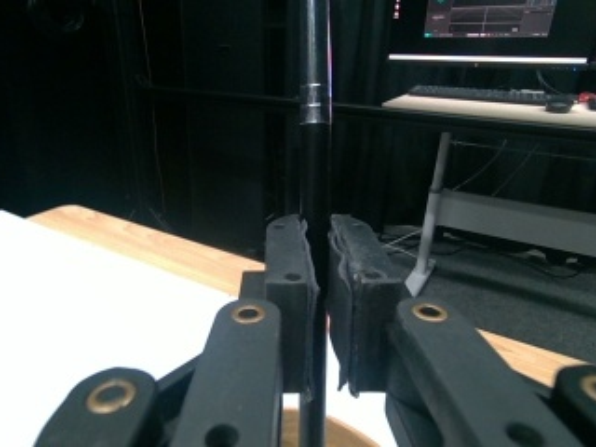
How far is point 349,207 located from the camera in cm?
206.0

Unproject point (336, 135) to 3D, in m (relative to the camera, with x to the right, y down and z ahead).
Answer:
(0.179, -0.423, 1.946)

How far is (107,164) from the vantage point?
1.374 metres

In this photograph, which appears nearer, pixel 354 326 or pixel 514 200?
pixel 354 326

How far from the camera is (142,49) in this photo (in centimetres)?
129.0

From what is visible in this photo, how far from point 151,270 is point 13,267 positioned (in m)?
0.146

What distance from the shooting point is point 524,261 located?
6.233 feet

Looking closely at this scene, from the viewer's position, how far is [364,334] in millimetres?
75

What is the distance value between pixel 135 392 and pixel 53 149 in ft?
4.598

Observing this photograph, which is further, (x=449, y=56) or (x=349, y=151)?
(x=349, y=151)

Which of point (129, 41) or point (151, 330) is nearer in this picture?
point (151, 330)

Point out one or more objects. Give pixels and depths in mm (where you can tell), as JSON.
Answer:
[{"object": "pen", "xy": [315, 140], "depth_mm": 95}, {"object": "keyboard", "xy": [501, 92]}]

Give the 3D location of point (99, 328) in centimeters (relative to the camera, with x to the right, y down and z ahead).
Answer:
(-16.9, 9.0, 33.6)

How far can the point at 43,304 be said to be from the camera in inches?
14.23

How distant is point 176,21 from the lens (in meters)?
1.194

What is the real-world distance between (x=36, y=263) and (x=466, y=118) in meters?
0.875

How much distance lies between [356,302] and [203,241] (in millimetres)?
1594

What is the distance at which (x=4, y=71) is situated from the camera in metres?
1.057
